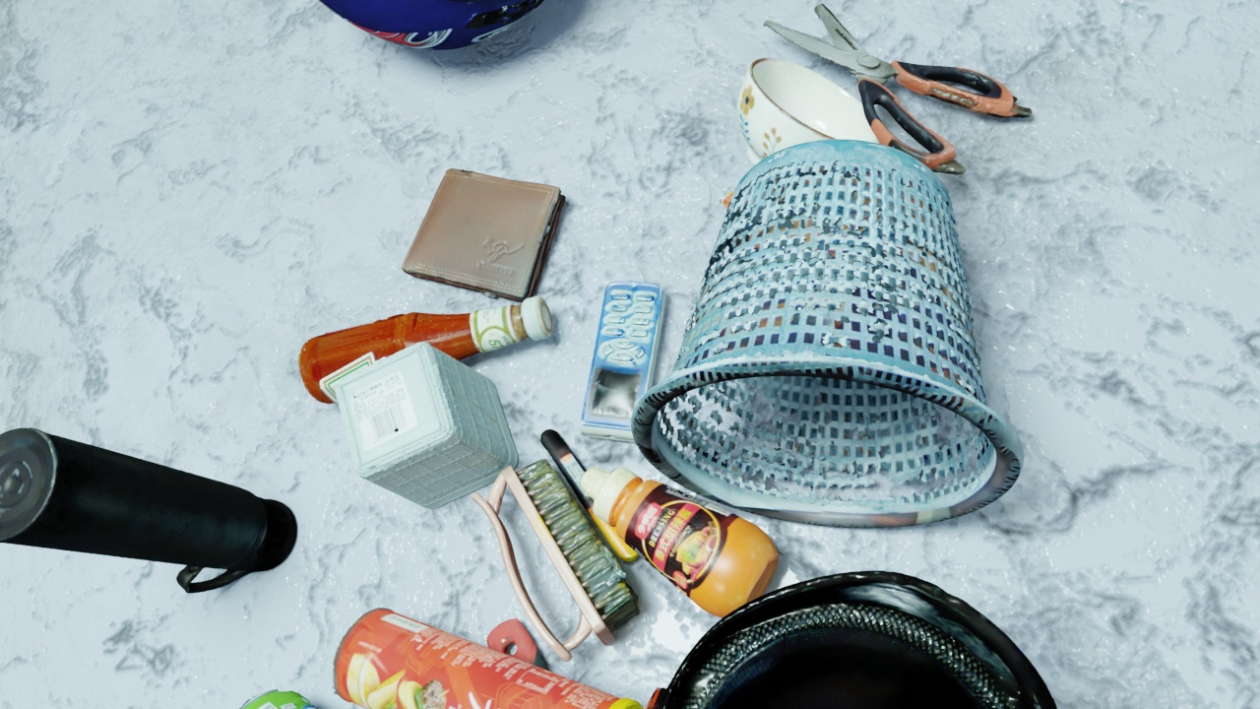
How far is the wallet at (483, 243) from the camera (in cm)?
76.5
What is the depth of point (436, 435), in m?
0.631
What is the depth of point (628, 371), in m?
0.686
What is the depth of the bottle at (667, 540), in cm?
62.8
